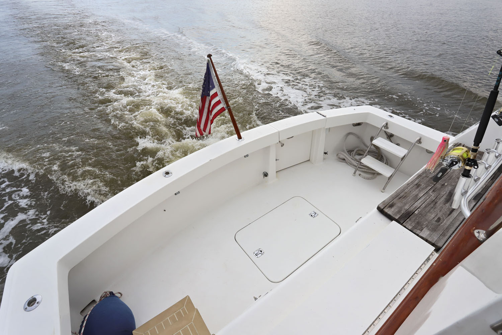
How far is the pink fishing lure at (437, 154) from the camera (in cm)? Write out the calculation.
Opposite edges: (448, 136), (428, 170)
Real size: about 19.8 cm
Apparent size = sqrt((448 - 428)^2 + (170 - 136)^2) = 39 px
Focal length: about 240 px
Depth = focal length * real size / apparent size = 240 * 19.8 / 39 = 121.8 cm
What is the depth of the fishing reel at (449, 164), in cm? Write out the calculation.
Opposite edges: (432, 179), (469, 150)
Real size: about 21.0 cm
Apparent size = sqrt((469 - 432)^2 + (179 - 150)^2) = 47 px
Depth = focal length * real size / apparent size = 240 * 21.0 / 47 = 107.2 cm
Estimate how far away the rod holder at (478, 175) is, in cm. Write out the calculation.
Opposite edges: (487, 164), (469, 188)
Real size: about 12.7 cm
Apparent size = sqrt((487 - 469)^2 + (188 - 164)^2) = 30 px
Depth = focal length * real size / apparent size = 240 * 12.7 / 30 = 101.6 cm
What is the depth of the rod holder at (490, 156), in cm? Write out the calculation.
Opposite edges: (497, 152), (485, 166)
Real size: about 7.6 cm
Apparent size = sqrt((497 - 485)^2 + (166 - 152)^2) = 18 px
Depth = focal length * real size / apparent size = 240 * 7.6 / 18 = 101.3 cm
